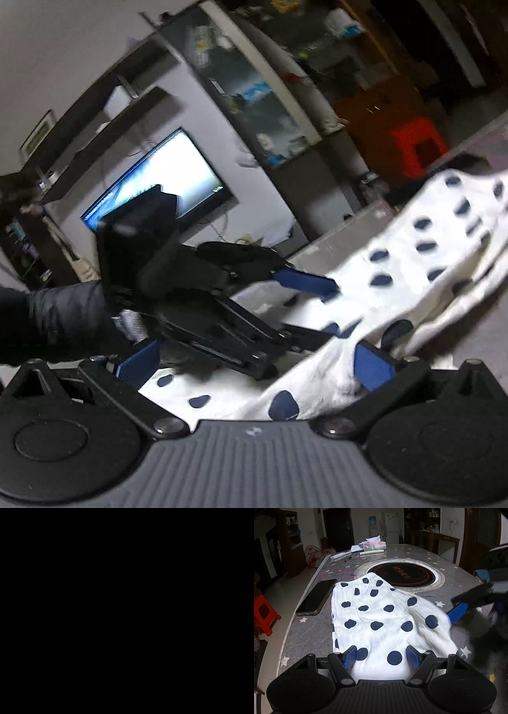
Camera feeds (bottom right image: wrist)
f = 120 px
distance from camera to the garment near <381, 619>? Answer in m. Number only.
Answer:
0.202
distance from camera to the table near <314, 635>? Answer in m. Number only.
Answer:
0.200
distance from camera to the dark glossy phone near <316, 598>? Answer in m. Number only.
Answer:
0.275
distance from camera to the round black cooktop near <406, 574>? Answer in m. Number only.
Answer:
0.368
